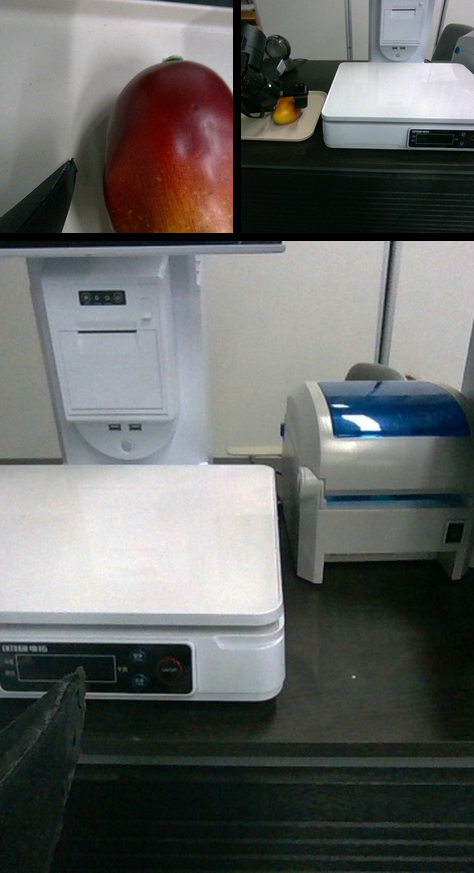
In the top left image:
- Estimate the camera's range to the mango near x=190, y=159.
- 0.062 m
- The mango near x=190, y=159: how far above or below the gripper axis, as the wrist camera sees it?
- up: 0.028 m
